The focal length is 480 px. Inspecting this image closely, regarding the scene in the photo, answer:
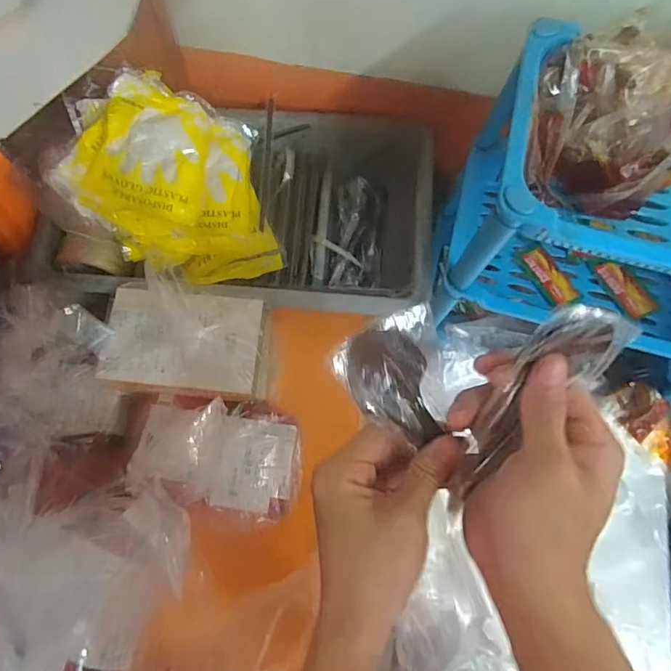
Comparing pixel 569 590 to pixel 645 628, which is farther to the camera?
pixel 645 628

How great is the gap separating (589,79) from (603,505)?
0.322 metres

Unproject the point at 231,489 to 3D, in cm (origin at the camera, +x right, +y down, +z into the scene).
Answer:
(-11.7, 16.6, 52.7)

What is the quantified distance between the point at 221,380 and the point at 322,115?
1.318 feet

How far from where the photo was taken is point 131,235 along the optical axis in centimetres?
55.6

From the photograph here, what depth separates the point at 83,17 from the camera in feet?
0.955

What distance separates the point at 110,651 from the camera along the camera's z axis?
395mm

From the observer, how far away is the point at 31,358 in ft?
1.579

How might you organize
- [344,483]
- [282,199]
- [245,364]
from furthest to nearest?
1. [282,199]
2. [245,364]
3. [344,483]

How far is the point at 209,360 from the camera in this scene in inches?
19.88

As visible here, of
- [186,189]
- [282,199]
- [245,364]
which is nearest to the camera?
[245,364]

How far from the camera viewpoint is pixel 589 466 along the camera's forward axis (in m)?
0.263

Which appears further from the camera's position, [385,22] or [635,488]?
[635,488]

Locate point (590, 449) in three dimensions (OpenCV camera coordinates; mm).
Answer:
(128, 56, 267)

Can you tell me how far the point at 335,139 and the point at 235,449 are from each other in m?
0.442

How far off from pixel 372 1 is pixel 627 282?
0.410m

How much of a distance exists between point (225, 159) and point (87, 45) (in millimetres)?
324

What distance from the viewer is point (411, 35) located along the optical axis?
1.793ft

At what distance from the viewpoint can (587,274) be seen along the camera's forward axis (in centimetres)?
54.6

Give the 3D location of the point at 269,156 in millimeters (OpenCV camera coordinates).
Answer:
(-92, -244, 630)

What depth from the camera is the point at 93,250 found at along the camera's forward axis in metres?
0.572

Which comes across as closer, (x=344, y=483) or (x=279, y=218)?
(x=344, y=483)

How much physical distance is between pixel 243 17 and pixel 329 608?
593 mm
